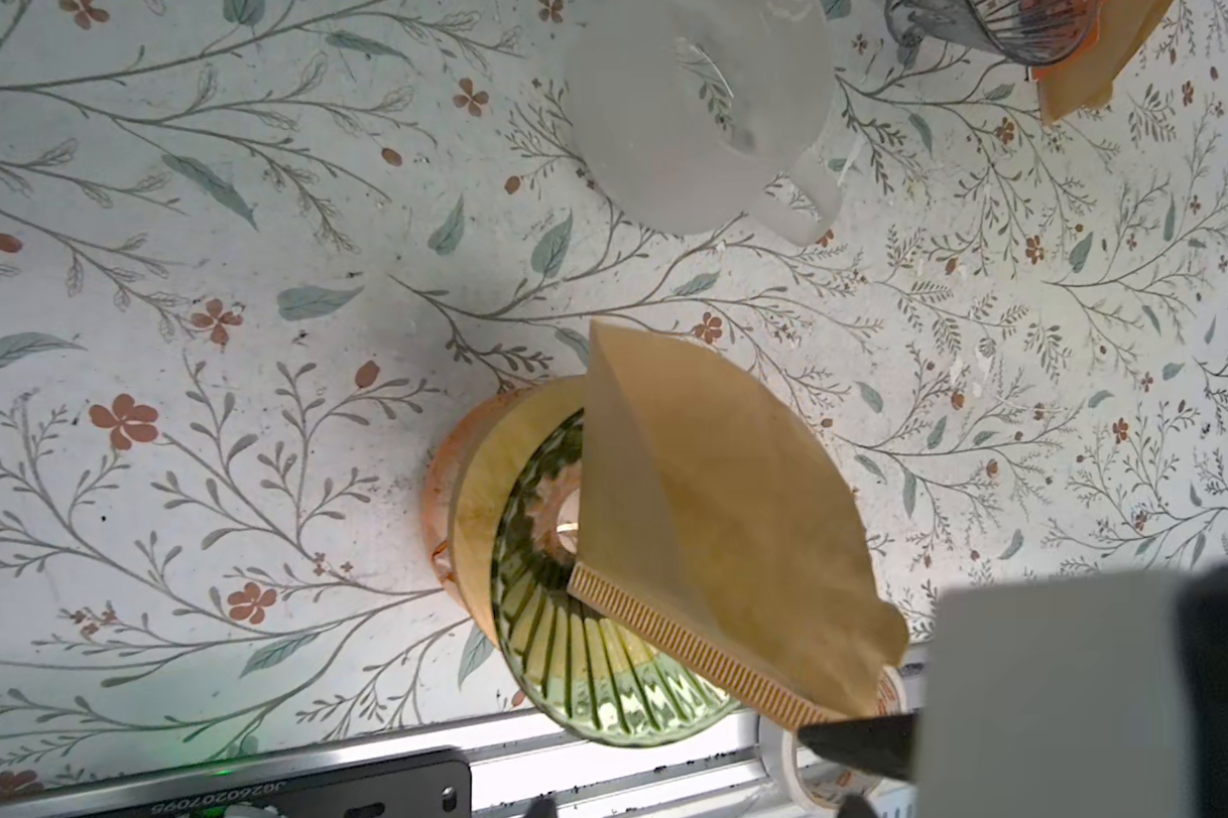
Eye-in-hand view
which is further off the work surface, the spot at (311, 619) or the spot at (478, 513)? The spot at (478, 513).
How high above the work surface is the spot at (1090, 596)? 11.4 inches.
